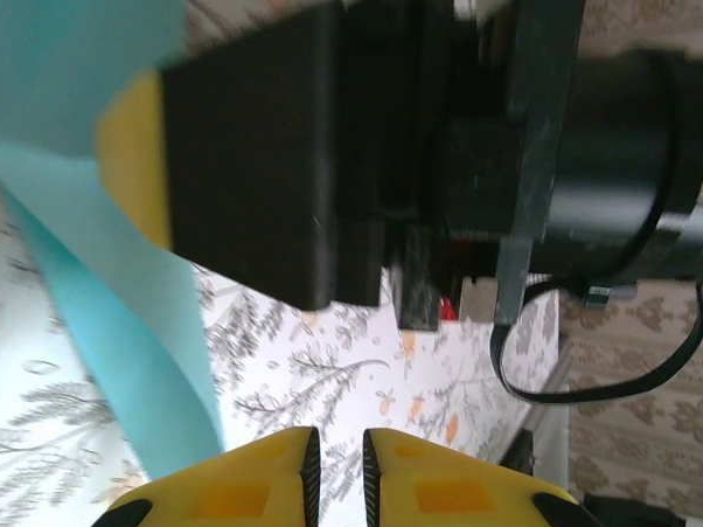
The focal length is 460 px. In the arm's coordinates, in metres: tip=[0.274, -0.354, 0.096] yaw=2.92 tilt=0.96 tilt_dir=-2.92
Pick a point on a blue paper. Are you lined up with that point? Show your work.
Blue paper: pixel (42, 64)
Going straight down, the gripper lands at: (141, 378)
Offset right in the image: about -0.023 m
Offset up in the image: about 0.088 m
Image right, in the arm's axes = (cos(yaw), sin(yaw)) = (cos(2.92), sin(2.92)) = (-0.976, 0.220)
Image up, in the arm's axes = (-sin(yaw), cos(yaw)) = (-0.220, -0.976)
Move = offset right * image right + offset up * image up = -0.023 * (-0.976, 0.220) + 0.088 * (-0.220, -0.976) = (0.003, -0.091) m
Goal = tip + move = (0.274, -0.354) + (0.003, -0.091) = (0.277, -0.445) m
Length of the move = sqrt(0.003^2 + (-0.091)^2) = 0.091 m
Lined up (within 0.02 m)? 0.091 >= 0.02, so no
